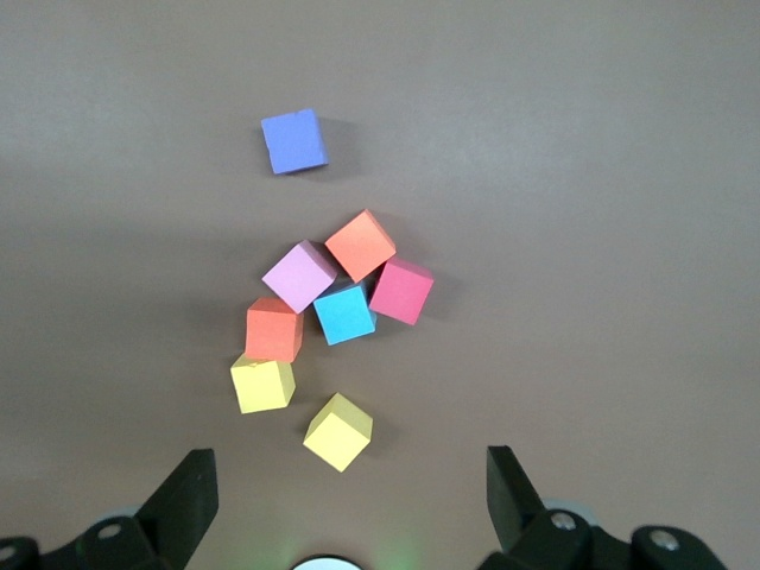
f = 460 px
- For a loop over y counting up from 0 in top-left-origin pixel coordinates, which is reached first, the blue block at <291, 135> or the orange block at <276, 327>?
a. the orange block
b. the blue block
- b.
- Suppose a hand presses on the camera-view left side of the blue block at <291, 135> and shoves it sideways; will the blue block at <291, 135> go away from the gripper or toward the gripper?
a. toward the gripper
b. away from the gripper
- a.
- Suppose the orange block at <276, 327> slid a tiny bit left within the picture. Would its on-screen distance from the pink block at <405, 284> grow?
a. no
b. yes
- b.
- Counting pixel columns from the left edge, does the orange block at <276, 327> sit in a higher-numbered column than the pink block at <405, 284>?
a. yes
b. no
- b.
- If you convert top-origin pixel y to y-up coordinates using y' = height - y, which has the smaller y', the blue block at <291, 135> or the pink block at <405, 284>?
a. the pink block
b. the blue block
- a.
